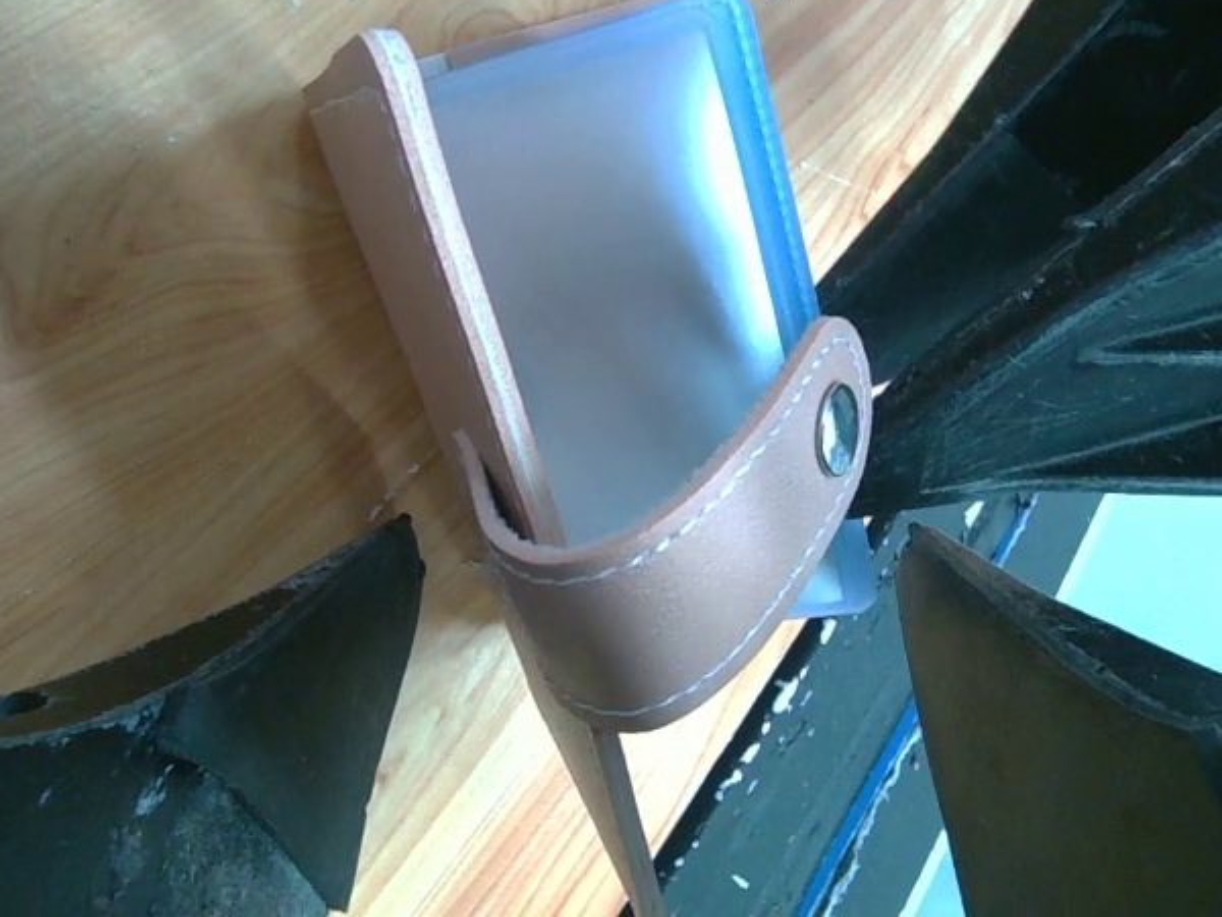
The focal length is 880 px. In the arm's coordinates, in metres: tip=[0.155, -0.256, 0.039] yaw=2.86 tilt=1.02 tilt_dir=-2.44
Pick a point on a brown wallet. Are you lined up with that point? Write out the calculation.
Brown wallet: pixel (648, 610)
Going straight down, the gripper lands at: (541, 509)
Error right in the picture ≈ -0.043 m (as if seen from straight overhead; perspective puts the point's pixel right of the landing spot)
Error up in the picture ≈ 0.007 m (as if seen from straight overhead; perspective puts the point's pixel below the landing spot)
Picture right, in the arm's axes = (cos(yaw), sin(yaw)) = (cos(2.86), sin(2.86)) = (-0.961, 0.278)
Picture up, in the arm's axes = (-sin(yaw), cos(yaw)) = (-0.278, -0.961)
Move = error right × picture right + error up × picture up = -0.043 × (-0.961, 0.278) + 0.007 × (-0.278, -0.961) = (0.039, -0.019) m
Target = tip + move = (0.155, -0.256) + (0.039, -0.019) = (0.194, -0.275) m
Length of the move = √(0.039² + (-0.019)²) = 0.043 m
Lined up (within 0.02 m)? 0.043 ≥ 0.02, so no
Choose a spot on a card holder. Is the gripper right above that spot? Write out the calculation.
Card holder: pixel (559, 172)
Going straight down, the gripper lands at: (541, 509)
Error right in the picture ≈ -0.003 m
Error up in the picture ≈ 0.064 m
Picture right, in the arm's axes = (cos(yaw), sin(yaw)) = (cos(2.86), sin(2.86)) = (-0.961, 0.278)
Picture up, in the arm's axes = (-sin(yaw), cos(yaw)) = (-0.278, -0.961)
Move = error right × picture right + error up × picture up = -0.003 × (-0.961, 0.278) + 0.064 × (-0.278, -0.961) = (-0.015, -0.062) m
Target = tip + move = (0.155, -0.256) + (-0.015, -0.062) = (0.140, -0.318) m
Length of the move = √((-0.015)² + (-0.062)²) = 0.064 m
Lined up (within 0.02 m)? 0.064 ≥ 0.02, so no
